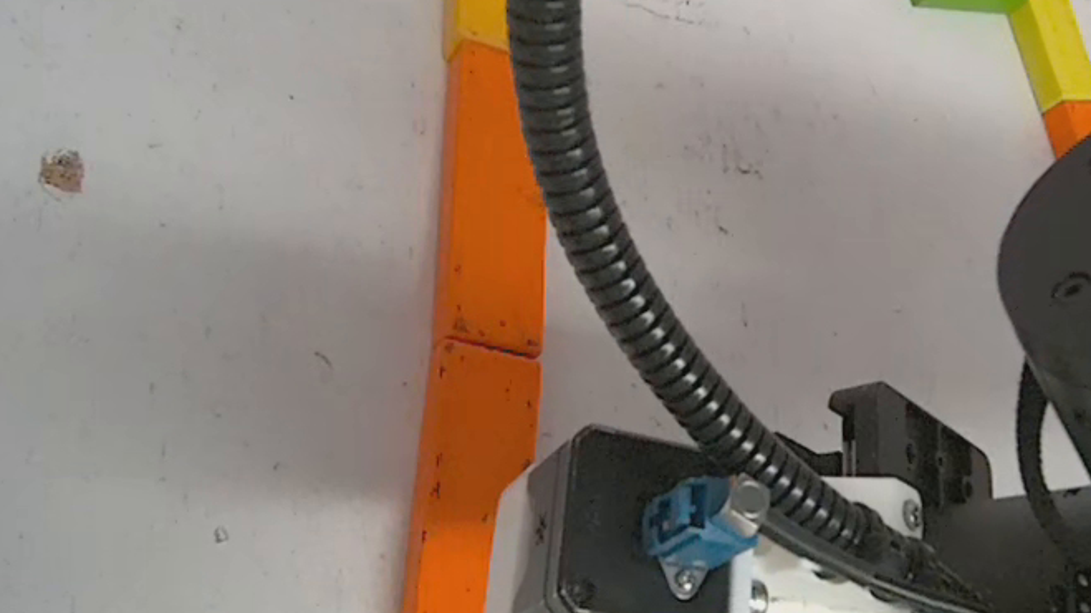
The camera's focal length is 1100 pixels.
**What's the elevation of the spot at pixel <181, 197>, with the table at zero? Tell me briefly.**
Its height is 0.0 inches.

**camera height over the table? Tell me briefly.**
It's 11.3 inches up.

